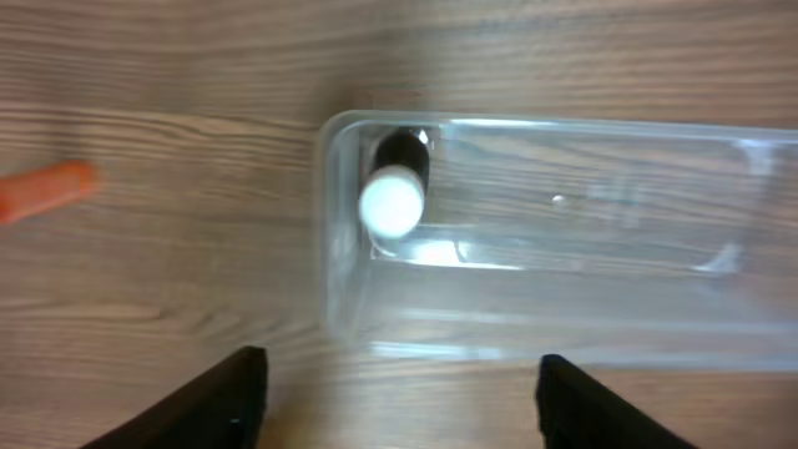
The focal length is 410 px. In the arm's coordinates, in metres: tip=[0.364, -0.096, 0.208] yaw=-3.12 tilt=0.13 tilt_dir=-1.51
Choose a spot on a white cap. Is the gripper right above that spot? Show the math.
White cap: pixel (392, 195)
Spot straight below the gripper: (400, 230)
Error right in the image ≈ -0.004 m
Error up in the image ≈ 0.017 m
Image right, in the arm's axes = (cos(yaw), sin(yaw)) = (cos(-3.12), sin(-3.12)) = (-1.000, -0.022)
Image up, in the arm's axes = (-sin(yaw), cos(yaw)) = (0.022, -1.000)
Move = error right × image right + error up × image up = -0.004 × (-1.000, -0.022) + 0.017 × (0.022, -1.000) = (0.004, -0.017) m
Goal = tip + move = (0.364, -0.096) + (0.004, -0.017) = (0.368, -0.113) m
Distance to move = √(0.004² + (-0.017)²) = 0.017 m
Lined up (within 0.02 m)? 0.017 < 0.02, so yes
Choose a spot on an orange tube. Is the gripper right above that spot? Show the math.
Orange tube: pixel (38, 191)
Spot straight below the gripper: (400, 230)
Error right in the image ≈ -0.229 m
Error up in the image ≈ -0.001 m
Image right, in the arm's axes = (cos(yaw), sin(yaw)) = (cos(-3.12), sin(-3.12)) = (-1.000, -0.022)
Image up, in the arm's axes = (-sin(yaw), cos(yaw)) = (0.022, -1.000)
Move = error right × image right + error up × image up = -0.229 × (-1.000, -0.022) + (-0.001) × (0.022, -1.000) = (0.229, 0.006) m
Goal = tip + move = (0.364, -0.096) + (0.229, 0.006) = (0.593, -0.090) m
Distance to move = √(0.229² + 0.006²) = 0.229 m
Lined up (within 0.02 m)? 0.229 ≥ 0.02, so no
